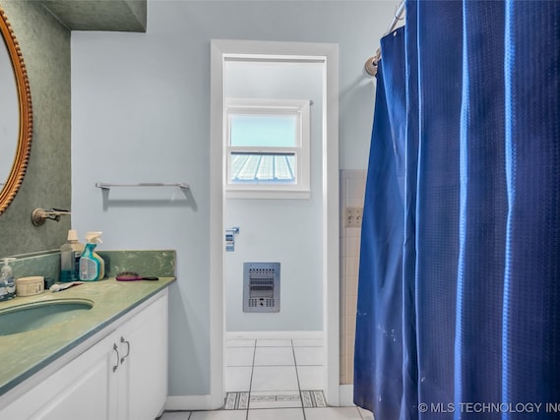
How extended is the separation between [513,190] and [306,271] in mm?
2051

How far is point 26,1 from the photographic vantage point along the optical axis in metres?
1.29

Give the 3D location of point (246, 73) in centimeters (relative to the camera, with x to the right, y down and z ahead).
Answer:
(-30, -125, 240)

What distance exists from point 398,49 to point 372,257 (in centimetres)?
92

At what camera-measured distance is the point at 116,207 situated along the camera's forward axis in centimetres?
157

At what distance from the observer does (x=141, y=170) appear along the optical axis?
5.18 feet

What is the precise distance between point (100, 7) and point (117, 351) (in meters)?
1.69

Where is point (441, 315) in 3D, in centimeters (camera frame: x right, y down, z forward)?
(46, 30, 74)

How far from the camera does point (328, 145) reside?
162cm

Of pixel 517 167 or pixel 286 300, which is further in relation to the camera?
pixel 286 300

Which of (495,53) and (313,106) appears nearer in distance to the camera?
(495,53)

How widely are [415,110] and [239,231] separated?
1.85 metres

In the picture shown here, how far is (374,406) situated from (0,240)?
185cm

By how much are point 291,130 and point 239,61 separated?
928 millimetres

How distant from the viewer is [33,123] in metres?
1.32

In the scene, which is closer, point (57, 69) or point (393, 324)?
point (393, 324)

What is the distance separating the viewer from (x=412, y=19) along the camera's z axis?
89cm

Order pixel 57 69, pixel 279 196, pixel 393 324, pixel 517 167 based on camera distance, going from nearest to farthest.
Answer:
pixel 517 167 → pixel 393 324 → pixel 57 69 → pixel 279 196

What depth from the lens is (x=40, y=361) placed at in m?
0.63

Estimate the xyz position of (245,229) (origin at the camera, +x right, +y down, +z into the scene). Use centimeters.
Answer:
(-32, 18, 244)

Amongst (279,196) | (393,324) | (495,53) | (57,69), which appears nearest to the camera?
(495,53)

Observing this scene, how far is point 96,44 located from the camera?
61.5 inches

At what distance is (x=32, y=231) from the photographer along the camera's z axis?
1312mm
